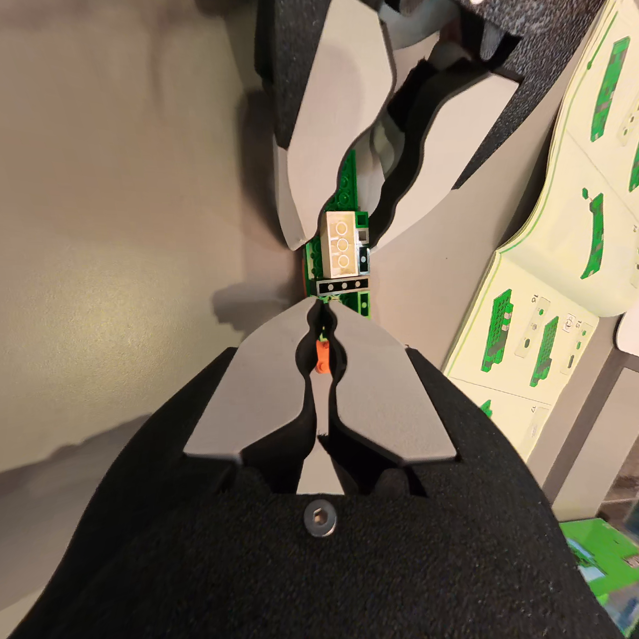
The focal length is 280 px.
As far as I can tell, pixel [574, 67] is 19.5 centimetres from the camera.
Going straight from pixel [479, 272] to pixel [492, 124] covers 12.5 centimetres.
The camera sees pixel [442, 138] at a depth of 10.7 centimetres.
Measured from the camera, pixel [5, 356] is 12.2 centimetres away.
The distance between the lens and pixel [302, 443] is 7.1 centimetres.
